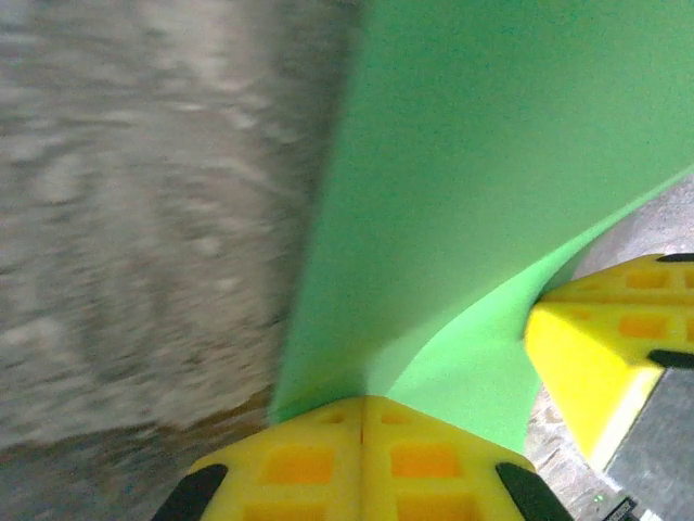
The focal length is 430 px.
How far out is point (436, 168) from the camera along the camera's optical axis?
2.92 inches

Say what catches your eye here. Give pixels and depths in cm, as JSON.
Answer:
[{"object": "green paper", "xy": [476, 174], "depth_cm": 8.1}]

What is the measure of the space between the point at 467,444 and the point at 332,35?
0.210 ft

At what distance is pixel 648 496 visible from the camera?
9.7cm

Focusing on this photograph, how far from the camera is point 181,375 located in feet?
0.208

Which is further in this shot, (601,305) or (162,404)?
(601,305)

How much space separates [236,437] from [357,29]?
6.9 centimetres

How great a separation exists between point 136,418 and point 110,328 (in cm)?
1.7

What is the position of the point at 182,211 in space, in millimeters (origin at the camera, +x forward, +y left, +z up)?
(53, 21, 6)

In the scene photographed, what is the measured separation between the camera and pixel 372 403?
8.5cm

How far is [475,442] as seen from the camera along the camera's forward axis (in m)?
0.069

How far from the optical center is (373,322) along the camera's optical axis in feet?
0.272

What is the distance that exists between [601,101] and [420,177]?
53mm

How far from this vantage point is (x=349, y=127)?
0.061 m

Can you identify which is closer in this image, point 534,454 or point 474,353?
point 474,353

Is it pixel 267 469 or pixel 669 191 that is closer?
pixel 267 469

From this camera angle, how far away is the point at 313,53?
0.054 m

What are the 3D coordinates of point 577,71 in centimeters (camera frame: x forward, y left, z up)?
(8.4, -4.5, 3.8)
